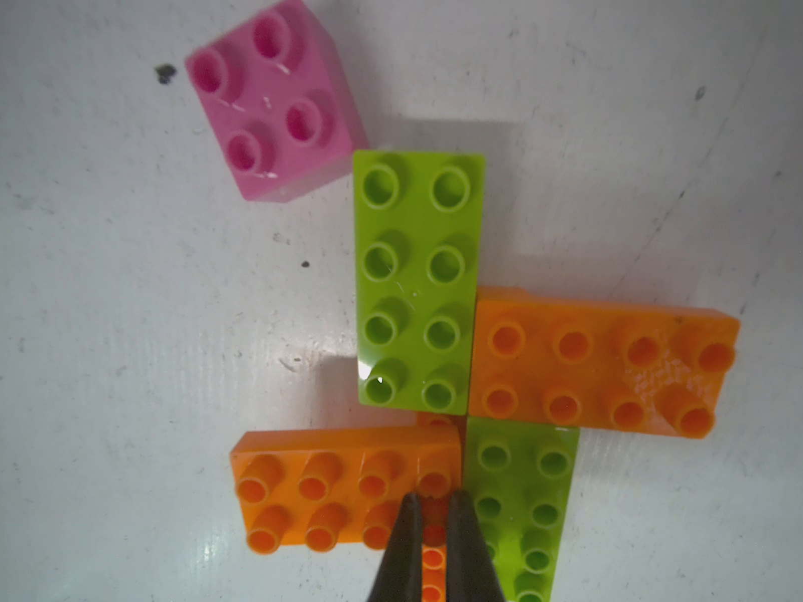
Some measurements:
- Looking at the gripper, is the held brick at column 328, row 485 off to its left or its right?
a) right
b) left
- b) left
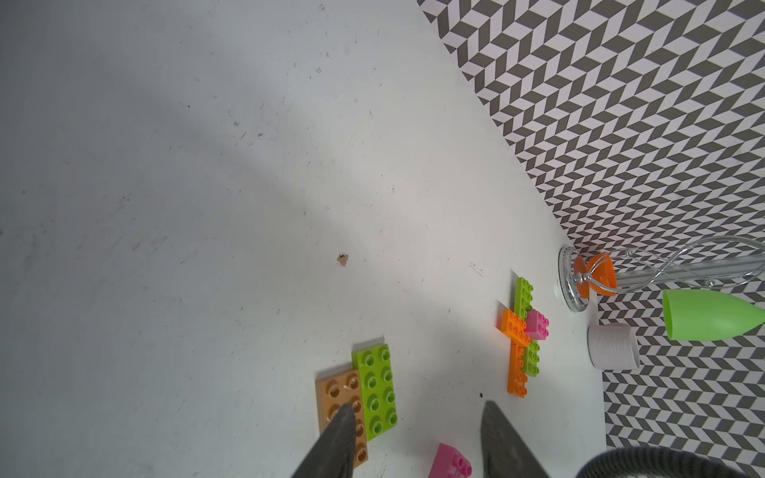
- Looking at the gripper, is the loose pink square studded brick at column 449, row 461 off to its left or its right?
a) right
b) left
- a) right
